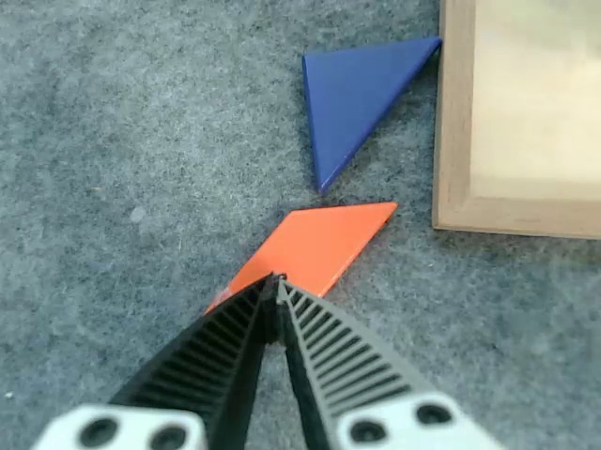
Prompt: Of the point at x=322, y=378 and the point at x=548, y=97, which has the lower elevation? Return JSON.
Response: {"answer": "point at x=548, y=97"}

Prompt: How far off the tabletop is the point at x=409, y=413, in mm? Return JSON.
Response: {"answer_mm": 62}

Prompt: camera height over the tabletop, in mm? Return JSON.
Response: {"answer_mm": 139}

